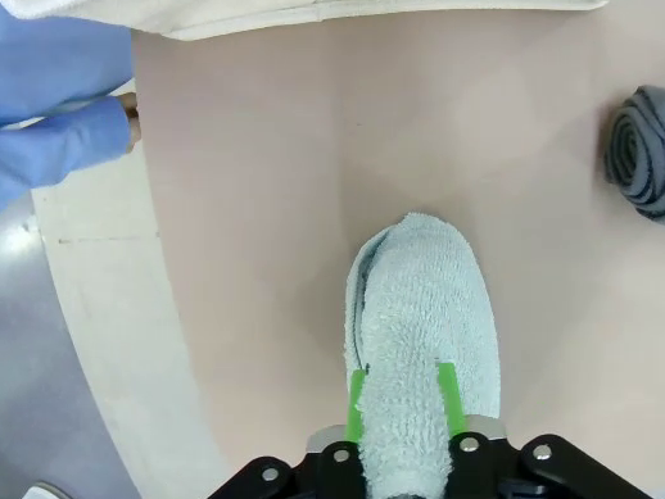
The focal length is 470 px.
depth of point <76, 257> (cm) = 139.0
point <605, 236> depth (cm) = 26.4
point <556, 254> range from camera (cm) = 27.3
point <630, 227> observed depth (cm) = 25.8
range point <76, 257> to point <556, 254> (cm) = 149.7
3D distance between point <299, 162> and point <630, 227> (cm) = 21.7
